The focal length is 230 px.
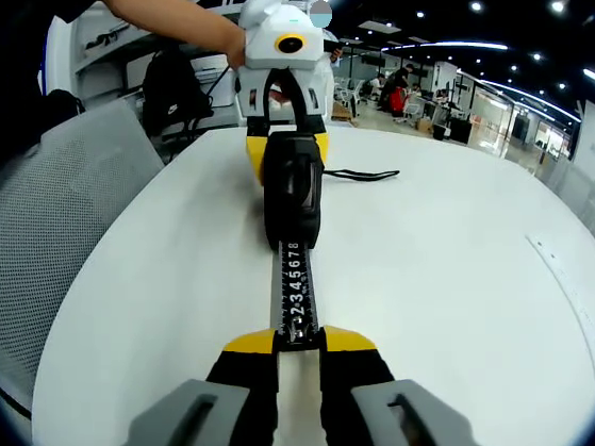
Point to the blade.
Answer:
[296, 295]

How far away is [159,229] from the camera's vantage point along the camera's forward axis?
211 millimetres

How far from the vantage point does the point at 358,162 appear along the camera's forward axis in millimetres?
360

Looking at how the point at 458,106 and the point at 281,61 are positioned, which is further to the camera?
the point at 458,106

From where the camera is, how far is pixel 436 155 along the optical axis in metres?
0.438

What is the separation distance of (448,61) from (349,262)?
6149 mm

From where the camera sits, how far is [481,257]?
184 millimetres

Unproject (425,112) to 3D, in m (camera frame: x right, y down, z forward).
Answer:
(2.529, -2.212, 3.575)

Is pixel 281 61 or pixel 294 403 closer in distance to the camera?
pixel 294 403

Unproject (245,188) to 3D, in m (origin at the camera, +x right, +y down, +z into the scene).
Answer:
(-0.066, -0.043, 0.278)

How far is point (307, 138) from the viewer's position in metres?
0.173

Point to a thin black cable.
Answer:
(363, 177)

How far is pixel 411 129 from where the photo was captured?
3.457 meters

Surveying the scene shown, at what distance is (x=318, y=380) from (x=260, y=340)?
5.2 centimetres

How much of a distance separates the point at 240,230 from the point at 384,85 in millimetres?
5172

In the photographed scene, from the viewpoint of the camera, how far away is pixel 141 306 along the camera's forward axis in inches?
5.42

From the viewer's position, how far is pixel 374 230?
0.218 metres

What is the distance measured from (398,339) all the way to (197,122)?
3.727ft

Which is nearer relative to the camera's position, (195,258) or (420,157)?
(195,258)
